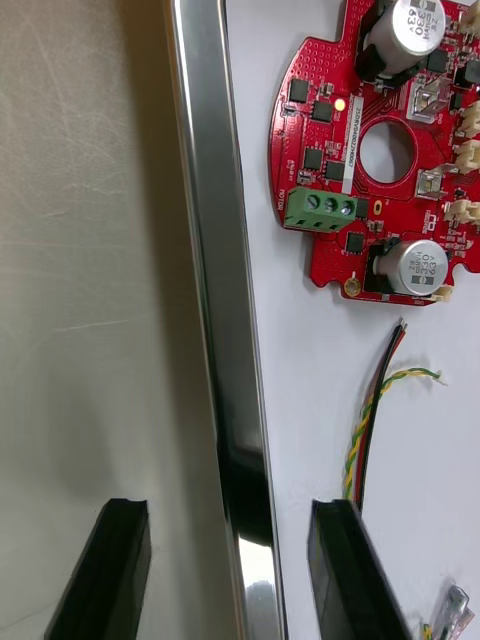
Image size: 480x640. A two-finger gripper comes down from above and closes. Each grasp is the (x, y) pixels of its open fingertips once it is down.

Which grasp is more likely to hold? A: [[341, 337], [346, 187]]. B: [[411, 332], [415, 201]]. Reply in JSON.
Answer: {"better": "B", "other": "misses"}

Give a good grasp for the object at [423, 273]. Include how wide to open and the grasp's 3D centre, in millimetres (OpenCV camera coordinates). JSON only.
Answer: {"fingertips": [[402, 356], [421, 179]], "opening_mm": 57, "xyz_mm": [57, -16, 124]}

